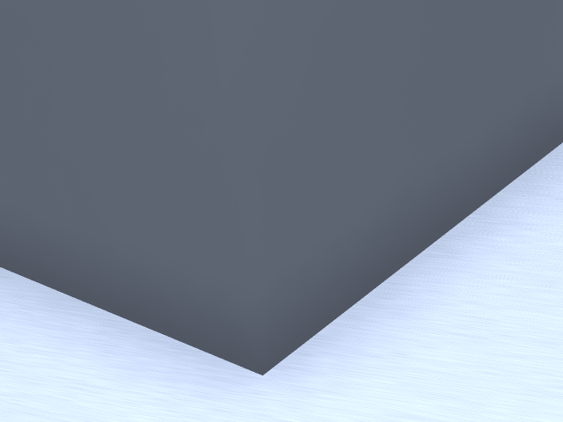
[request] the depth at pixel (406, 391), in centimetres? Tell me briefly.
[reply] About 41.3 centimetres.
[request] For this photo, is pixel (35, 201) or pixel (225, 205) closer to the camera? Answer in a sentence.
[reply] It's pixel (225, 205).
[request] How much distance separates the camera from pixel (237, 115), in centimetres? Answer in a sentence.
[reply] It's roughly 38.8 centimetres from the lens.
[request] From this vantage point, how far off is pixel (79, 14), in centimetres? Tell me briefly.
[reply] 41.1 centimetres or so.
[request] i need the depth for pixel (410, 212)
I need it in centimetres. Answer in a sentence.
[reply] It's about 48.3 centimetres away.
